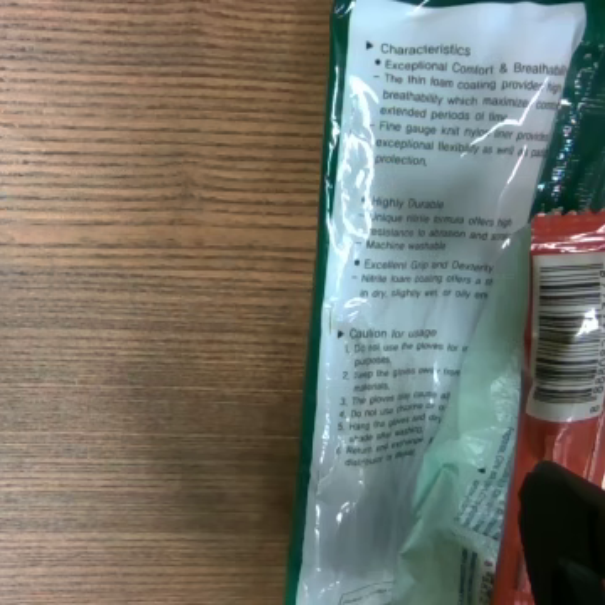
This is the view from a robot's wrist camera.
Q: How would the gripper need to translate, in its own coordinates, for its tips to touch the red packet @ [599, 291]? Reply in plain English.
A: 6.8 centimetres right, 3.0 centimetres up and 2.0 centimetres forward, relative to the hand.
